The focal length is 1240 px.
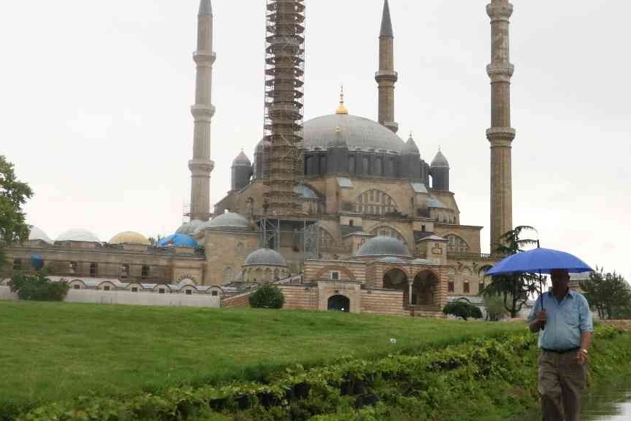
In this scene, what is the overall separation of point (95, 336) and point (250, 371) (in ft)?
18.0

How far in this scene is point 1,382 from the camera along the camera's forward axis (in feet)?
31.7

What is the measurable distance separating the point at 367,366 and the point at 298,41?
60.0m

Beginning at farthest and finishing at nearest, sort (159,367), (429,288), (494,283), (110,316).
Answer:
(429,288), (494,283), (110,316), (159,367)

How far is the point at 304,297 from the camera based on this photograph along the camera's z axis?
59.1m

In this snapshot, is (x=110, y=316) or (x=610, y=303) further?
(x=610, y=303)

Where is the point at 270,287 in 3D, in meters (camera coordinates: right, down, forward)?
(-1.93, 3.29, 53.35)

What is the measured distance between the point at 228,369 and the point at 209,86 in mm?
67954

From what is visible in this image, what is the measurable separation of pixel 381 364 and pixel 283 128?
58842mm

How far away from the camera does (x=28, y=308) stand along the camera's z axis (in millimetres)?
18974

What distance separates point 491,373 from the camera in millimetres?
14462

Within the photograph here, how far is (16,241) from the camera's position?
198 ft

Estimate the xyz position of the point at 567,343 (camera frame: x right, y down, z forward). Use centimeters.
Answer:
(202, 107, 992)

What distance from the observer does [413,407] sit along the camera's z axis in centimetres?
1196

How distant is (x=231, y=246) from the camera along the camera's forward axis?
233ft

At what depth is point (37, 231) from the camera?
253 ft

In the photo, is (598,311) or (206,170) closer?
(598,311)

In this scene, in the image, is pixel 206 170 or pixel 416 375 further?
pixel 206 170

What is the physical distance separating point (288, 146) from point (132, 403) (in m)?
62.4

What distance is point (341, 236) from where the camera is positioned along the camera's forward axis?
74274 mm

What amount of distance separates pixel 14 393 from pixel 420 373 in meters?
5.18

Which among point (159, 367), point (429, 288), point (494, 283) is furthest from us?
point (429, 288)

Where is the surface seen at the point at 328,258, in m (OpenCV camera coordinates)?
(0.77, 2.67, 70.05)
